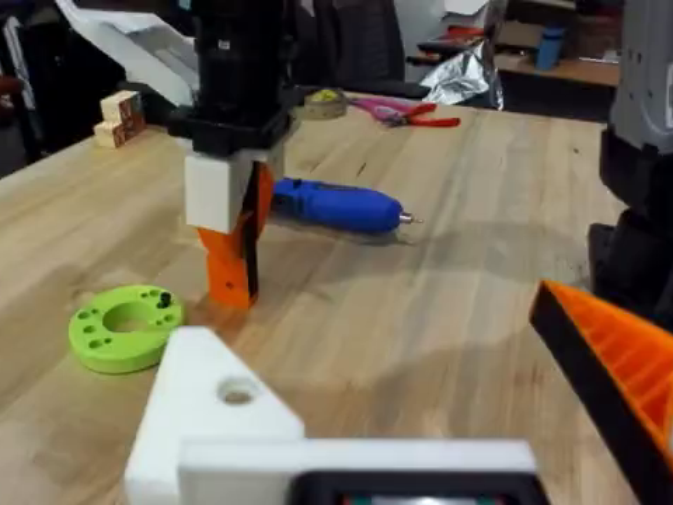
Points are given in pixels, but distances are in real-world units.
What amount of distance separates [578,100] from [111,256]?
1.893m

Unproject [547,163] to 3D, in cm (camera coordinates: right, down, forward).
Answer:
(29.3, -12.4, 73.7)

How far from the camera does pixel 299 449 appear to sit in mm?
105

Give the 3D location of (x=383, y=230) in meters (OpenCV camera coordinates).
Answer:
(0.048, -0.022, 0.535)

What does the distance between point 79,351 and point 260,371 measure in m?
0.133

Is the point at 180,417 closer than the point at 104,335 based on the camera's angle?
Yes

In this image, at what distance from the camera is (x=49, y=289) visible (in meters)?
0.446

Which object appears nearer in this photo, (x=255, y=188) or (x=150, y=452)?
(x=150, y=452)

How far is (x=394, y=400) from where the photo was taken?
364 millimetres

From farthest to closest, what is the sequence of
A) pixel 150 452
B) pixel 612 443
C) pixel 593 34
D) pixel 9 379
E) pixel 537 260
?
pixel 593 34 > pixel 537 260 > pixel 9 379 > pixel 612 443 > pixel 150 452

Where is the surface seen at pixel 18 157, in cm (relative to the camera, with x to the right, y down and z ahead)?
(-174.7, -52.1, 269.7)

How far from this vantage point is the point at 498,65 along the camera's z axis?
5.959 feet

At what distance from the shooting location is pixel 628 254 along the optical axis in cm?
43.9

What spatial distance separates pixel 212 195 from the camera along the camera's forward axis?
0.346 meters

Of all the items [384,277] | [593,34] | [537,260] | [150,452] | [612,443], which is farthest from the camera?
[593,34]

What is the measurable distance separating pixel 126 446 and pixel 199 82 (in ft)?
0.783

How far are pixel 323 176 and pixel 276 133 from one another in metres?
0.337

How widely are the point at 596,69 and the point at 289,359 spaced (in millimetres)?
1772

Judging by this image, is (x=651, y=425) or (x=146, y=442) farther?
(x=651, y=425)

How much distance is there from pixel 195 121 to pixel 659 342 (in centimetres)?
26.4

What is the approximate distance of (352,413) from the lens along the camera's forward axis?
1.154 ft

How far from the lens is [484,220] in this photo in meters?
0.589

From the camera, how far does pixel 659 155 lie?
361 mm
